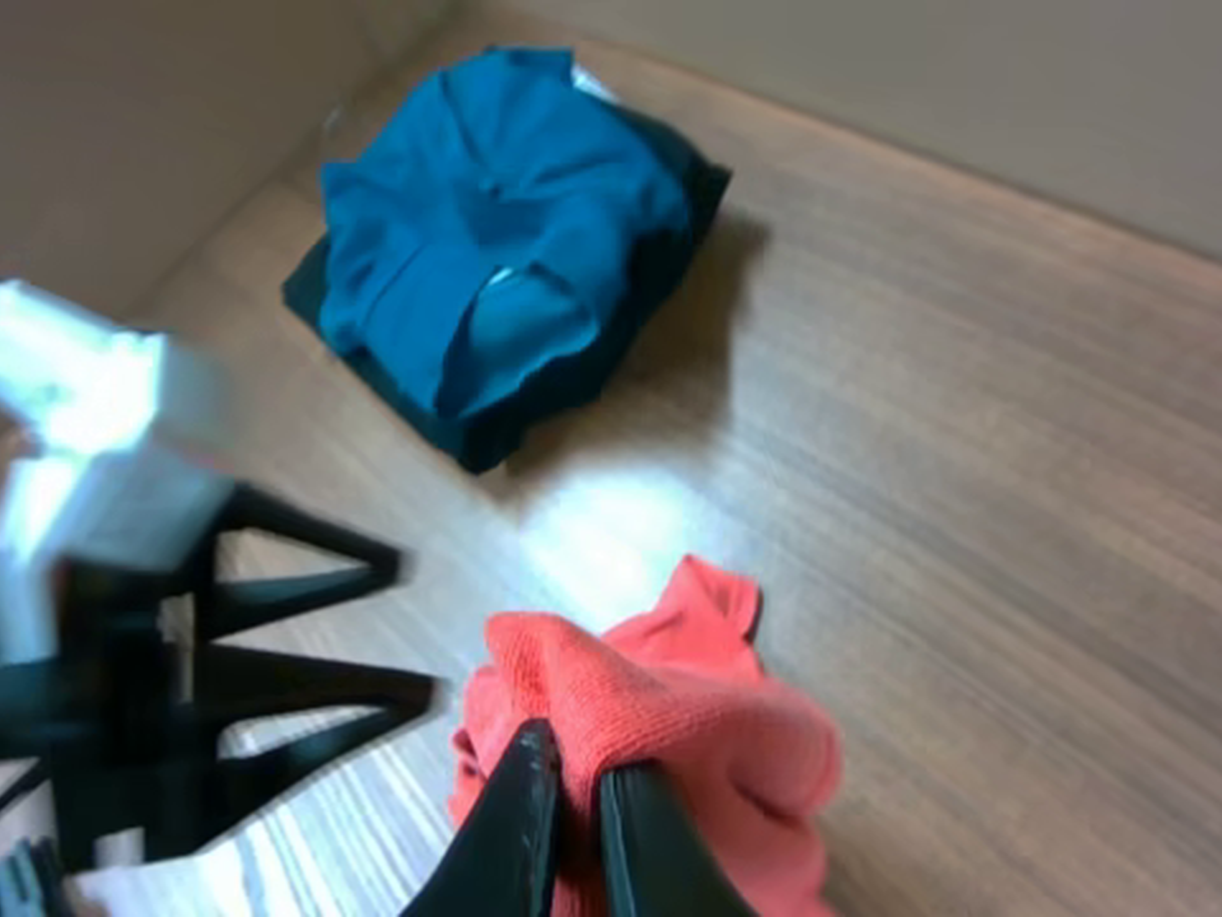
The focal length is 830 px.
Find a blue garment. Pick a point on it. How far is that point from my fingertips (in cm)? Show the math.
Where the fingertips would meet: at (591, 759), depth: about 9.5 cm
Blue garment: at (507, 177), depth: about 53.4 cm
Forward = object depth - fingertip depth = 53.4 - 9.5 = 43.9 cm
Right of the fingertips: about -5.5 cm
Down from the fingertips: about -21.5 cm
Straight-line distance = sqrt(forward^2 + right^2 + down^2) = sqrt(43.9^2 + (-5.5)^2 + (-21.5)^2) = 49.2 cm
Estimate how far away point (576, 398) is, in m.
0.552
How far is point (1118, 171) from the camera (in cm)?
45.9
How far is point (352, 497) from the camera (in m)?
0.589
